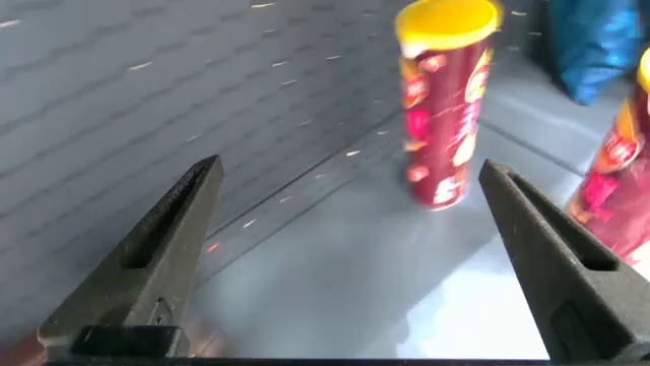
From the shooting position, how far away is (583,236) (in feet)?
0.29

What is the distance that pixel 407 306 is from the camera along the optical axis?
1.053ft

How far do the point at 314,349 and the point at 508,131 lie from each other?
373mm

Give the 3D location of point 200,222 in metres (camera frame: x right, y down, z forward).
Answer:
(-0.040, 0.010, 0.106)

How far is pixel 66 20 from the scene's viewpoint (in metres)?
0.19

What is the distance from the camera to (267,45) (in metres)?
0.27

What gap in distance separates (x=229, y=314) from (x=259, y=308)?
3.2 centimetres

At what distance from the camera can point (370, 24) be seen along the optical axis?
1.047 ft

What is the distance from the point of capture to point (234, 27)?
248mm

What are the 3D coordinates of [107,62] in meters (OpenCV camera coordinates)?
(-0.141, -0.081, 0.214)

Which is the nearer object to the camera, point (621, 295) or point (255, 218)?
point (621, 295)

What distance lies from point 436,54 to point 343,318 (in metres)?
0.24

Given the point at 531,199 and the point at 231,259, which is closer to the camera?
the point at 531,199

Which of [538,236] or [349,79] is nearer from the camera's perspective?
[538,236]

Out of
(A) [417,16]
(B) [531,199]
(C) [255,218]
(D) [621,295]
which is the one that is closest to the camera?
(D) [621,295]

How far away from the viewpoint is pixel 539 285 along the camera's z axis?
0.09 meters

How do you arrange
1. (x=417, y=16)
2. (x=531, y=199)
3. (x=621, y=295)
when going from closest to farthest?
(x=621, y=295)
(x=531, y=199)
(x=417, y=16)

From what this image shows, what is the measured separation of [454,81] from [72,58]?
25.9cm

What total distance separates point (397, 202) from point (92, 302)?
0.35 meters

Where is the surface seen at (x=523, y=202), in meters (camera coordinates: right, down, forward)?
(0.057, 0.004, 0.100)

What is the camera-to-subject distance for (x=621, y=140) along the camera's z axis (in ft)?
0.67

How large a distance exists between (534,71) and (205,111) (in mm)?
501

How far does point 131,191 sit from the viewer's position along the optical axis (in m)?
0.27
